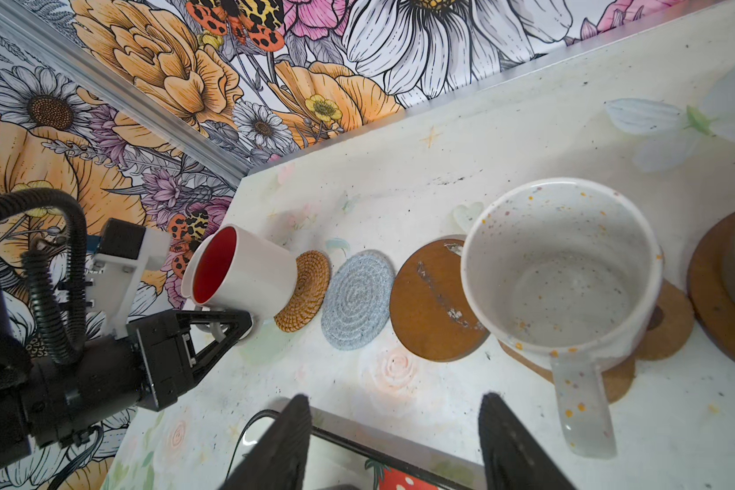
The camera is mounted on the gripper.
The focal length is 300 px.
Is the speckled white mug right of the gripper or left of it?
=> right
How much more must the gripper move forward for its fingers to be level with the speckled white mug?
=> roughly 130 mm
